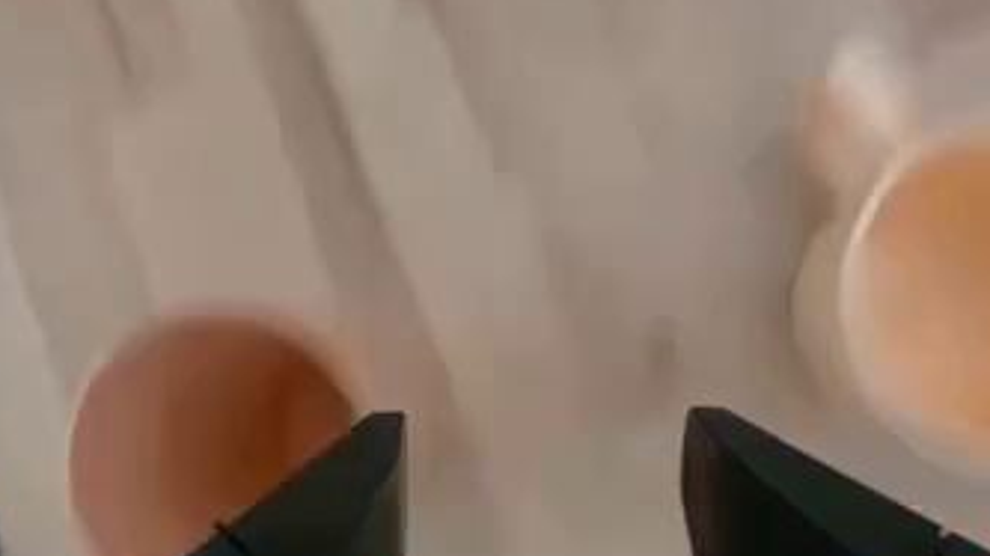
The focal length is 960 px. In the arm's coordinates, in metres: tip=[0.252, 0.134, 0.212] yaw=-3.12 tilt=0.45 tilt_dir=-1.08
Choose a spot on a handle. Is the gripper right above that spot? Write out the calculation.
Handle: pixel (857, 117)
Where the gripper would land: (622, 364)
Gap right in the image ~ 0.062 m
Gap up in the image ~ 0.067 m
Image right, in the arm's axes = (cos(yaw), sin(yaw)) = (cos(-3.12), sin(-3.12)) = (-1.000, -0.022)
Image up, in the arm's axes = (-sin(yaw), cos(yaw)) = (0.022, -1.000)
Move = gap right * image right + gap up * image up = 0.062 * (-1.000, -0.022) + 0.067 * (0.022, -1.000) = (-0.061, -0.068) m
Goal = tip + move = (0.252, 0.134) + (-0.061, -0.068) = (0.191, 0.066) m
Distance to move = sqrt((-0.061)**2 + (-0.068)**2) = 0.091 m
Lined up (within 0.02 m)? 0.091 >= 0.02, so no
